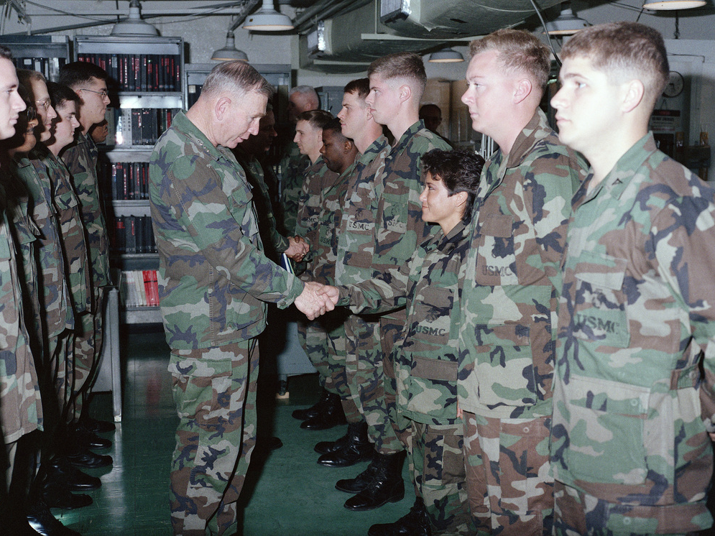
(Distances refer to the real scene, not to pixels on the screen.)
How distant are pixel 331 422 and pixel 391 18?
2.59 meters

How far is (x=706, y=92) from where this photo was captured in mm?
6072

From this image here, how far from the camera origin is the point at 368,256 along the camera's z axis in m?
2.83

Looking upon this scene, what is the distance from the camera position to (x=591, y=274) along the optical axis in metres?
1.35

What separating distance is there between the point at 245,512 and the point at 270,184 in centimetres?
304

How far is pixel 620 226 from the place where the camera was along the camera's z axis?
1.30 metres

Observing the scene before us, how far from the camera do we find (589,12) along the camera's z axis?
778cm

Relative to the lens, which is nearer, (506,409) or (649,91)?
(649,91)

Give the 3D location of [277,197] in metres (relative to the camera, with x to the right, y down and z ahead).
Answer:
(-0.71, -0.62, 5.45)

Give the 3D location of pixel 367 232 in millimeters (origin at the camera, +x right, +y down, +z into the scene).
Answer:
(46, -163, 2840)

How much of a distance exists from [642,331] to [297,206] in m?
3.85

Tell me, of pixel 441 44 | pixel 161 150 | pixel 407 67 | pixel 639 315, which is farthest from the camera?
pixel 441 44

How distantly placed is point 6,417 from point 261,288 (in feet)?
2.92

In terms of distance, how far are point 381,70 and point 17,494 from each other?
227 cm

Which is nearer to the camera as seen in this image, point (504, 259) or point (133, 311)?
point (504, 259)

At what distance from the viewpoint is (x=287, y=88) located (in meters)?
5.33

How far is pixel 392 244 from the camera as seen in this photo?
260 cm

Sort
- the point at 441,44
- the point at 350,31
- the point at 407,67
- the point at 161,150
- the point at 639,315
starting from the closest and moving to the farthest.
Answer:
the point at 639,315 < the point at 161,150 < the point at 407,67 < the point at 350,31 < the point at 441,44

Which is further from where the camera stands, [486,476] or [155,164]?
[155,164]

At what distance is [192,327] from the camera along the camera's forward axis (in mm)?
2245

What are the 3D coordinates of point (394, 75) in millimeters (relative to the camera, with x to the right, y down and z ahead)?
(161, -844, 2724)

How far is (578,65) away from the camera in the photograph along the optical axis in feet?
4.49

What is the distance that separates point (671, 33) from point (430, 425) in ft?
24.3
